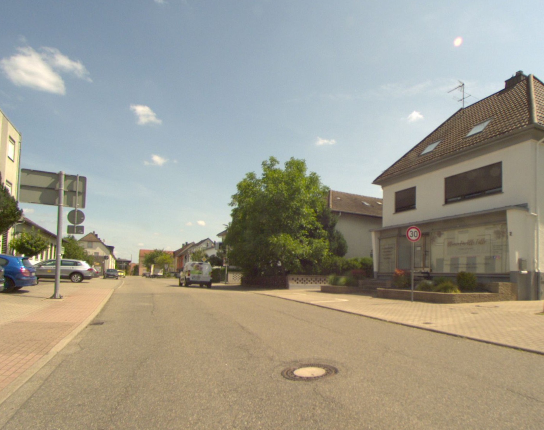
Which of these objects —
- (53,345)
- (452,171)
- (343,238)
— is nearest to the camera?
(53,345)

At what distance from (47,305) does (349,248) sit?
21.9m

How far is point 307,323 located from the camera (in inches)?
373

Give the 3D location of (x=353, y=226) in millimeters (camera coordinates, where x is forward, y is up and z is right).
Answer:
(30062, -948, 7295)

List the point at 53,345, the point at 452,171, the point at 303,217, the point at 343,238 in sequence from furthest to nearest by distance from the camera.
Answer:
1. the point at 343,238
2. the point at 303,217
3. the point at 452,171
4. the point at 53,345

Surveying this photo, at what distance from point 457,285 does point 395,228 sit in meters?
7.04

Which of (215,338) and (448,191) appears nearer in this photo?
(215,338)

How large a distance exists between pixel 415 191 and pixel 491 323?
44.9 ft

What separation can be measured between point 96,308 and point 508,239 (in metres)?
16.3

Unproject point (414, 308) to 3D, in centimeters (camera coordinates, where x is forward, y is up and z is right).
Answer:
(1175, -330, 516)

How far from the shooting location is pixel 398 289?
1487cm

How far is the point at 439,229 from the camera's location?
1779 cm

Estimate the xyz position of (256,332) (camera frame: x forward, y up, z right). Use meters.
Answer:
(8.14, -2.76, -0.30)

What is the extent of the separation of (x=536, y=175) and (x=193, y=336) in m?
15.2

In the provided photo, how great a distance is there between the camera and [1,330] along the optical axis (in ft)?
27.4

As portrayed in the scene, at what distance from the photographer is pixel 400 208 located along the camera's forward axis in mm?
21970

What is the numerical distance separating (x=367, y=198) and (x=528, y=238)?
22.2 m

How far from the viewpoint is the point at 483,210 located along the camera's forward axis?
16.0m

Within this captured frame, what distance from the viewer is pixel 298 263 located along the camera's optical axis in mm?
24743

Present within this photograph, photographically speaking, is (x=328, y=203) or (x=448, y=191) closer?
(x=448, y=191)

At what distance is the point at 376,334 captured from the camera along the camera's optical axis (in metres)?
7.70

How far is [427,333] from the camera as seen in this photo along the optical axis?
289 inches

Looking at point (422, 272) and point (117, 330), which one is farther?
point (422, 272)
